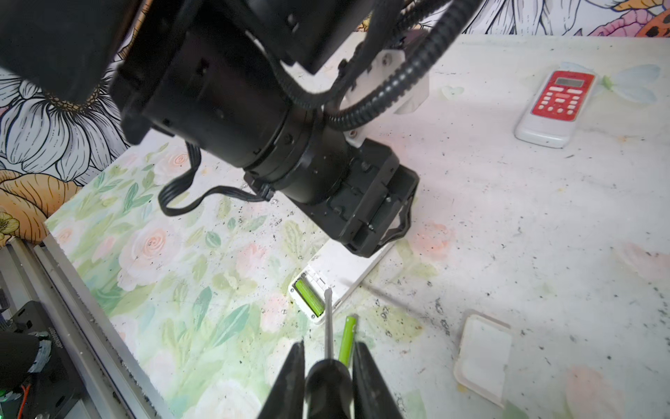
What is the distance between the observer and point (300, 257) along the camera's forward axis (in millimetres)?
290

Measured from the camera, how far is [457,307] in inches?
8.81

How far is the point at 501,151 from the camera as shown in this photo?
300mm

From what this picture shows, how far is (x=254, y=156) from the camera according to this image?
0.123 meters

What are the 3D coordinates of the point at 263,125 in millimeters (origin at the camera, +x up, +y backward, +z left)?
(45, -117, 33)

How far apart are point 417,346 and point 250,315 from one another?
7.04 inches

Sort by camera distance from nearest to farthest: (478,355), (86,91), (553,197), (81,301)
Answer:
1. (86,91)
2. (478,355)
3. (553,197)
4. (81,301)

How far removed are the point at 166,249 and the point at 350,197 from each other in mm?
324

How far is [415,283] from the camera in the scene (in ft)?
0.798

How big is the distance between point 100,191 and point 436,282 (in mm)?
624

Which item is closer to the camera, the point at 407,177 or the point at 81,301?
the point at 407,177

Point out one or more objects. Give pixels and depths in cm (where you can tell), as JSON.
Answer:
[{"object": "seated battery", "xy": [308, 299], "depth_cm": 24.5}, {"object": "screwdriver", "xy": [328, 318]}]

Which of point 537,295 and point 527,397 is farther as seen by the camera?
point 537,295

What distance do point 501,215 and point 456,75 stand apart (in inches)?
10.44

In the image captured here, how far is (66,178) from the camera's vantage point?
49.1 centimetres

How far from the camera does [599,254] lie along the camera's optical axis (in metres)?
0.219

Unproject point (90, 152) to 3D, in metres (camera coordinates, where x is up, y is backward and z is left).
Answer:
(0.142, -0.506, 0.515)

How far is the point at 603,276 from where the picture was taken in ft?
0.687
